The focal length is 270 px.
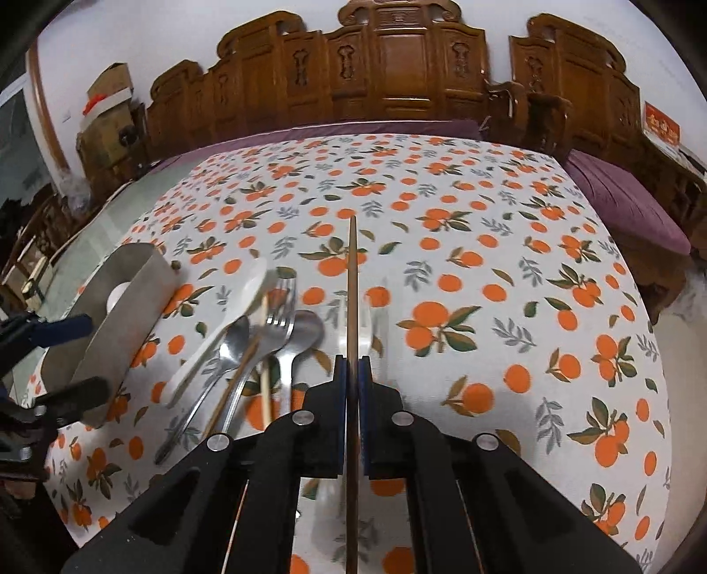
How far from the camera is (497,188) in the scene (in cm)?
31.0

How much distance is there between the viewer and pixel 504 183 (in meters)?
0.318

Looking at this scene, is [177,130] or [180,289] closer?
[180,289]

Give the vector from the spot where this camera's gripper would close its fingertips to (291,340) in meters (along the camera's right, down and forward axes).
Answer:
(-0.043, -0.007, 0.055)

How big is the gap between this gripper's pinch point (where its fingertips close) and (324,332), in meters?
0.077

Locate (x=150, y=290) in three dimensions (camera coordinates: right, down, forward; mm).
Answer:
(-204, -8, 221)

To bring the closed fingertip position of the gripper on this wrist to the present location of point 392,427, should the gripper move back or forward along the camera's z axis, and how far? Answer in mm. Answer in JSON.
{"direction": "back", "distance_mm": 52}

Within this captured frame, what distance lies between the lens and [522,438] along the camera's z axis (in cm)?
12.9

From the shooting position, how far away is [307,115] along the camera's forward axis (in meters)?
1.037

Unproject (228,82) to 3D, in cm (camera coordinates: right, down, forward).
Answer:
(-66.2, -115.3, 99.9)

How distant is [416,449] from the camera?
2.59 inches

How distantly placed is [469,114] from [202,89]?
142.9 centimetres

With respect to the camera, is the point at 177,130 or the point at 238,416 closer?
the point at 238,416

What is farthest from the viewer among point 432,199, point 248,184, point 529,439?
point 248,184

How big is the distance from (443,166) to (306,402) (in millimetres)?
393

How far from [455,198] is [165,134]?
196.4 centimetres

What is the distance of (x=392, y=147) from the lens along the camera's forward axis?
43.4 centimetres

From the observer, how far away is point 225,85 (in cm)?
101.5

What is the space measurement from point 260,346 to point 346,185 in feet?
0.840

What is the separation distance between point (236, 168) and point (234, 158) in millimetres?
85

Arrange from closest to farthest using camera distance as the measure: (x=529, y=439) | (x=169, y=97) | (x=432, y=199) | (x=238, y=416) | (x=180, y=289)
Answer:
(x=529, y=439)
(x=238, y=416)
(x=180, y=289)
(x=432, y=199)
(x=169, y=97)

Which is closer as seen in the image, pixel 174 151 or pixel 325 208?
pixel 325 208

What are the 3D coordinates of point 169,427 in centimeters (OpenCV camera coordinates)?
(-14.2, 10.1, 16.0)

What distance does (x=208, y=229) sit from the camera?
13.08 inches

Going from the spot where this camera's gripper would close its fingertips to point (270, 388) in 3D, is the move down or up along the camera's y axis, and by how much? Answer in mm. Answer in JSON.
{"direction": "down", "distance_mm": 27}

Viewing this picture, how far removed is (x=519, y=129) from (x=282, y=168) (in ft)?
1.669

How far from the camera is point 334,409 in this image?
0.085m
